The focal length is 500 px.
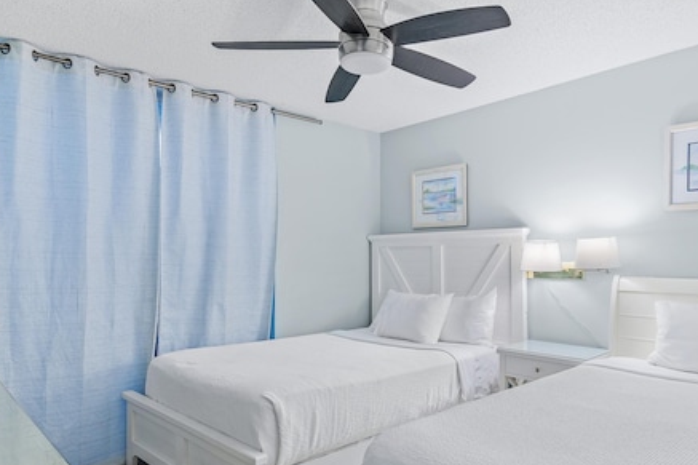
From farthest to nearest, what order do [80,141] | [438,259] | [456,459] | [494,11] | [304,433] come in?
[438,259] > [80,141] > [304,433] > [494,11] > [456,459]

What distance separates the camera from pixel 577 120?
3.34m

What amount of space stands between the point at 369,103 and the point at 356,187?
0.97 meters

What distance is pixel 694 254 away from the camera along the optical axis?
2724mm

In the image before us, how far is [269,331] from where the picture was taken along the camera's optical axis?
3.94 m

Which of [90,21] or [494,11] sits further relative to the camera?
[90,21]

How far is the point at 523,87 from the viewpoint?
3501 mm

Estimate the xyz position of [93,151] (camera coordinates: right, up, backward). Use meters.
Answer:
(-1.53, 0.48, -3.21)

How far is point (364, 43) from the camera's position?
216cm

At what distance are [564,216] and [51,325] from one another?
329cm

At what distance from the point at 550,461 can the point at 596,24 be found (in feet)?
7.21

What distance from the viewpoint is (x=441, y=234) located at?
4.06 meters

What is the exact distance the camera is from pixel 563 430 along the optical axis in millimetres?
1606

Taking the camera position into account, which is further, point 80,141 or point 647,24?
point 80,141

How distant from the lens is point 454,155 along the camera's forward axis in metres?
4.20

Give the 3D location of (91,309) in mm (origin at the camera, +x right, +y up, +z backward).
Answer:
(-1533, -470, -3126)

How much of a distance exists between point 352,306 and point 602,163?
95.3 inches

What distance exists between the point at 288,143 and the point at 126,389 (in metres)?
2.19

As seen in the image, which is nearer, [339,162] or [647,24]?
[647,24]

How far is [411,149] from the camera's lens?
4586 millimetres

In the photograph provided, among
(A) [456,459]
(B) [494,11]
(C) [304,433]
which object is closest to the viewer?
(A) [456,459]

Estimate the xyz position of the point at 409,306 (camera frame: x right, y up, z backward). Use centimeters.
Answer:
(45, -54, -362)

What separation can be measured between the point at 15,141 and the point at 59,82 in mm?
450
